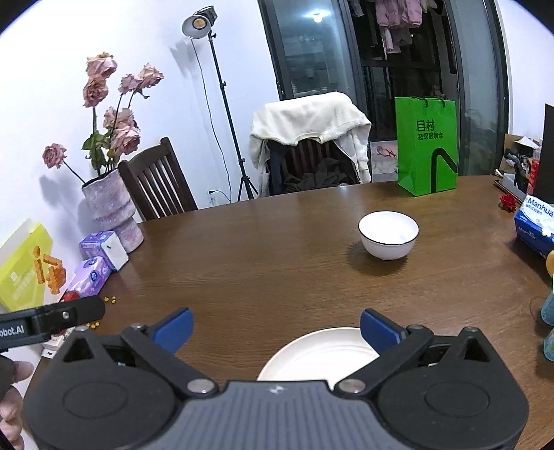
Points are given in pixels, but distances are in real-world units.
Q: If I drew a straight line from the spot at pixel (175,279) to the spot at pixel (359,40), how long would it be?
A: 11.5 feet.
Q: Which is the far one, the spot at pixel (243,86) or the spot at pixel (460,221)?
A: The spot at pixel (243,86).
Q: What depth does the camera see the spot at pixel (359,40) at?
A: 7.7 feet.
